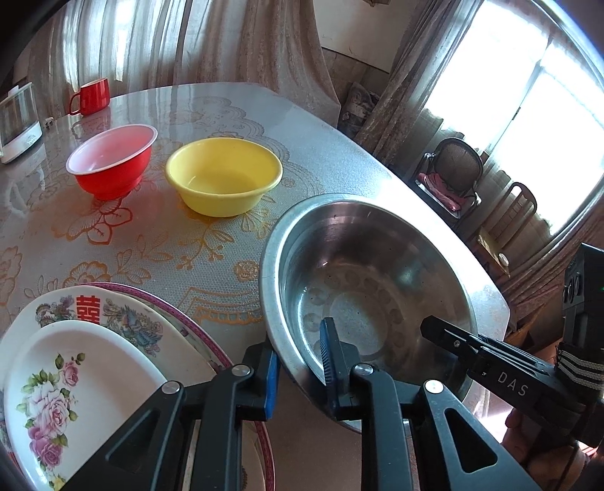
**Question:** Measure how far pixel x=232, y=338 and pixel x=410, y=409 are from each other.
a. 0.046 metres
b. 0.124 metres
c. 0.204 metres
d. 0.075 metres
**Answer:** b. 0.124 metres

**Question:** closer to camera: pixel x=248, y=387 or pixel x=197, y=366?
a. pixel x=248, y=387
b. pixel x=197, y=366
**Answer:** a. pixel x=248, y=387

**Question:** I want the one farther from the camera, pixel x=364, y=137 or pixel x=205, y=230.
a. pixel x=364, y=137
b. pixel x=205, y=230
**Answer:** a. pixel x=364, y=137

**Question:** Estimate the true distance between pixel x=197, y=366 and pixel x=364, y=137.
a. 2.474 metres
b. 4.709 metres
**Answer:** a. 2.474 metres

**Question:** Quick one: depth of pixel x=232, y=338?
a. 0.152 metres
b. 0.299 metres
**Answer:** a. 0.152 metres

**Question:** Report the point-to-point distance between pixel x=205, y=230 and pixel x=379, y=386.
a. 0.188 metres
b. 0.392 metres
**Answer:** a. 0.188 metres

**Question:** What's the distance to pixel x=379, y=386 from the camera position?
a. 0.039 metres
b. 0.066 metres
c. 0.112 metres
**Answer:** b. 0.066 metres

**Question:** Range to pixel x=410, y=409?
a. 0.063 metres
b. 0.176 metres
c. 0.037 metres
d. 0.105 metres
**Answer:** a. 0.063 metres

